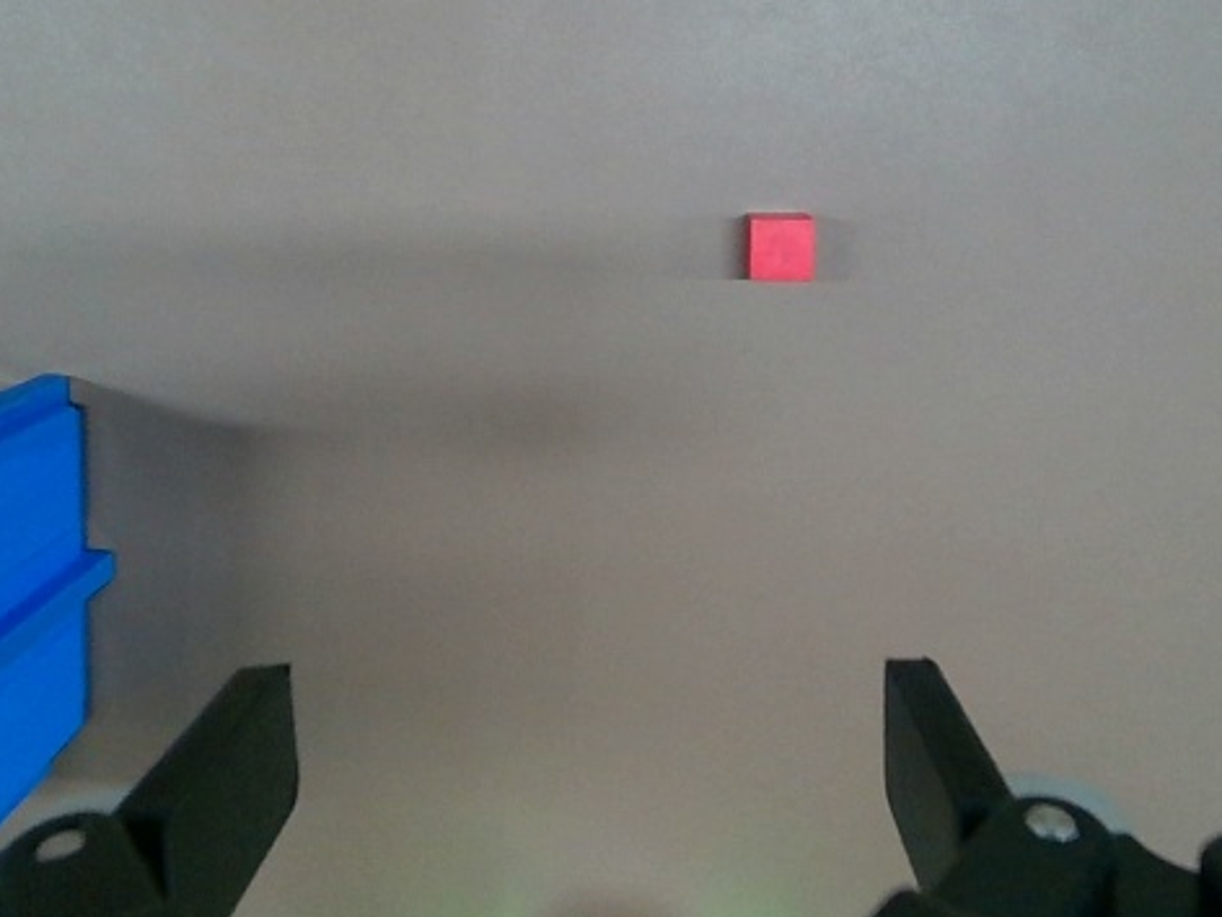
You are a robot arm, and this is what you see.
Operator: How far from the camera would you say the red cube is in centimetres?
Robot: ~55.5 cm
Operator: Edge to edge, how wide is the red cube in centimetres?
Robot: ~3.7 cm
